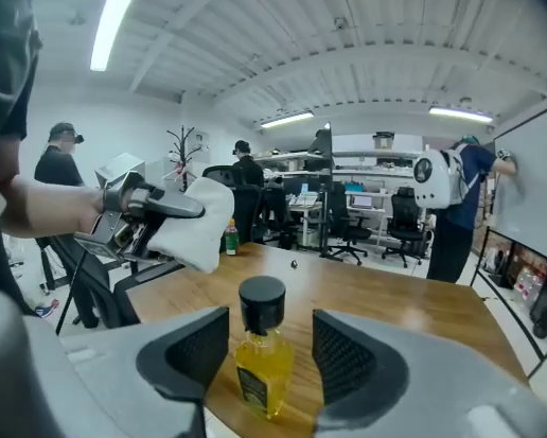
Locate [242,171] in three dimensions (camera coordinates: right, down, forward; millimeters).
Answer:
(-224, -347, 1129)

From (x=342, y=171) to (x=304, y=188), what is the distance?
3.565 feet

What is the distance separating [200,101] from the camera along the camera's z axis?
2.690 m

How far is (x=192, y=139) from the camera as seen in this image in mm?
2635

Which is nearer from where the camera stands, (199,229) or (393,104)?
(199,229)

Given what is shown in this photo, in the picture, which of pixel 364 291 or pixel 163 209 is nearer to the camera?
pixel 163 209

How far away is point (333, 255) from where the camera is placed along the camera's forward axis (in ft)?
7.659

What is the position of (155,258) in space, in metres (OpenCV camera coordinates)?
(-0.183, 0.059, 0.209)

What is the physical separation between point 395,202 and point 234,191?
8.753 feet

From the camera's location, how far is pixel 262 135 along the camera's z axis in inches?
172.88

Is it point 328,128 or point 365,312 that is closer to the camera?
point 365,312

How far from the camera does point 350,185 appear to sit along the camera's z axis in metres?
3.011

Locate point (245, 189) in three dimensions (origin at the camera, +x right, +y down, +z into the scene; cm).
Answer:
(-19.2, -20.5, 108.5)

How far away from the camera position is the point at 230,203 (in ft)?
0.857

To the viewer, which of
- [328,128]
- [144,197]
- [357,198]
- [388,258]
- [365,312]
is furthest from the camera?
[357,198]

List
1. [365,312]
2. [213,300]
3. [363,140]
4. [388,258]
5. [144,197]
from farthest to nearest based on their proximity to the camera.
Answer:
[363,140] → [388,258] → [213,300] → [365,312] → [144,197]

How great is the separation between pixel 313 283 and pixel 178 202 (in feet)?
1.383

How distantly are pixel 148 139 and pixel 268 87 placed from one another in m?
2.284

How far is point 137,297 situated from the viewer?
34.2 cm

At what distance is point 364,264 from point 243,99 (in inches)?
149.83

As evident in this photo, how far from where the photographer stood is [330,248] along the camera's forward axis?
2609mm

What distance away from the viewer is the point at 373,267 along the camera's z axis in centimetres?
200.4

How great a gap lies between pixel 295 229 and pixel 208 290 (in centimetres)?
259.2
